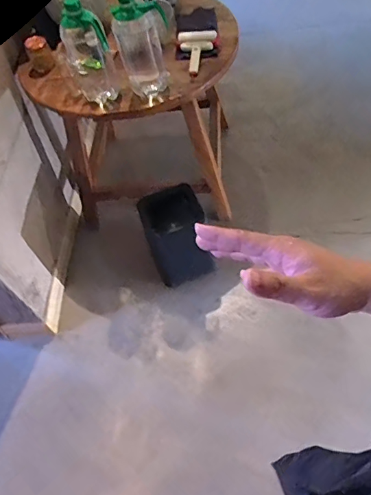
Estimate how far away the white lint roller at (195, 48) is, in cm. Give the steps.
Endpoints: (195, 31), (195, 75)
Physical size ~ 14.5 cm
Apparent size = 75 - 31 = 44 px
Focal length ~ 440 px
Depth = focal length * physical size / apparent size = 440 * 14.5 / 44 = 145.0 cm
